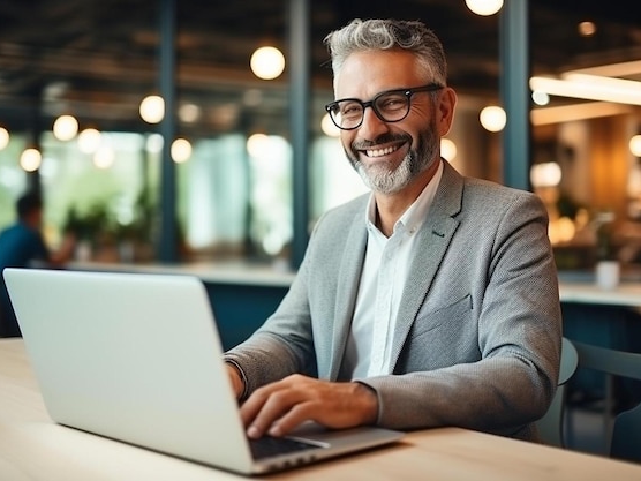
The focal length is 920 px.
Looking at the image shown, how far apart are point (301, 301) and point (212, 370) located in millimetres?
943

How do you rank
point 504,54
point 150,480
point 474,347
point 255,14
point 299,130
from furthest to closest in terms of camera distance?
point 255,14, point 299,130, point 504,54, point 474,347, point 150,480

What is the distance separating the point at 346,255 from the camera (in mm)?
1976

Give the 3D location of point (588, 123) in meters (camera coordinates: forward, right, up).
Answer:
(7.25, 2.13, 0.92)

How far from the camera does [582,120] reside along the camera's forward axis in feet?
23.4

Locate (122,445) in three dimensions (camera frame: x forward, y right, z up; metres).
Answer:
(1.32, -0.28, -0.30)

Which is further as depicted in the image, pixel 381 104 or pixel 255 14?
pixel 255 14

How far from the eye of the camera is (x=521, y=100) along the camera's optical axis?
438 centimetres

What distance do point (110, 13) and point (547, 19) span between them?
449 cm

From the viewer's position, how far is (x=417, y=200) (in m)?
1.91

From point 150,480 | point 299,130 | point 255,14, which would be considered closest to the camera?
point 150,480

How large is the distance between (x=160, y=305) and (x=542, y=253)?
2.72 ft

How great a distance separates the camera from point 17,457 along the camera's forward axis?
1296 millimetres

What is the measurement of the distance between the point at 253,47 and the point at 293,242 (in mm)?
4119

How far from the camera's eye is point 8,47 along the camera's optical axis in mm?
8545

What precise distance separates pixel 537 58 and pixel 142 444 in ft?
12.5

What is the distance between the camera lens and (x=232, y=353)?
172cm

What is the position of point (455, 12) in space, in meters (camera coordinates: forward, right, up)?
(6.30, 0.93, 1.57)

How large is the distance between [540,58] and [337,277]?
3303mm

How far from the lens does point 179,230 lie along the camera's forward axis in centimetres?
677

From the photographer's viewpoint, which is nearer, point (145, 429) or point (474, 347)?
point (145, 429)

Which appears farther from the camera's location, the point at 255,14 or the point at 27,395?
the point at 255,14

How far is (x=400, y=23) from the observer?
1832 mm
